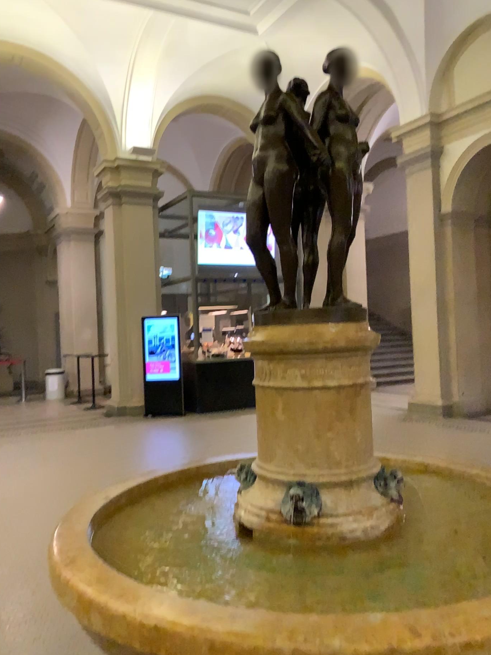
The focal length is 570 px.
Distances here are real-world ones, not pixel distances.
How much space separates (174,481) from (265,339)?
112cm

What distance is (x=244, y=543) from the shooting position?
2118 mm

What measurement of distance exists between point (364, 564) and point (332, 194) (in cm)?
131

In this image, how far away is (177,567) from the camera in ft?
6.60

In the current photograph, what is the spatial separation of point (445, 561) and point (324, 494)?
46 cm

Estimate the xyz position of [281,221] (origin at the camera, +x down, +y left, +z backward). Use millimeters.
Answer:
(-390, -132, -2083)

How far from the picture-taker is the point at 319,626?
1362 millimetres

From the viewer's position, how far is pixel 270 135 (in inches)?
85.9

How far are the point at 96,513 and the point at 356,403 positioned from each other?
1142 mm

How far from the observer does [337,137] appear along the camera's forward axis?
212cm

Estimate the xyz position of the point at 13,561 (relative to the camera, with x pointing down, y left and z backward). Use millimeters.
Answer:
(1550, 1537, -3787)

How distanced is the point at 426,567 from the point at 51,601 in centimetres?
229

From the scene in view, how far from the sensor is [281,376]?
206cm

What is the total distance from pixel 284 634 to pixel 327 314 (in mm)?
1056

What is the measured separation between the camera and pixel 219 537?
2.19 metres

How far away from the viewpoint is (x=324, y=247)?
2143mm

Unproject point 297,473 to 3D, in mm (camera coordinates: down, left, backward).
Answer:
(514, -184, -2025)

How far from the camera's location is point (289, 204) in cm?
207
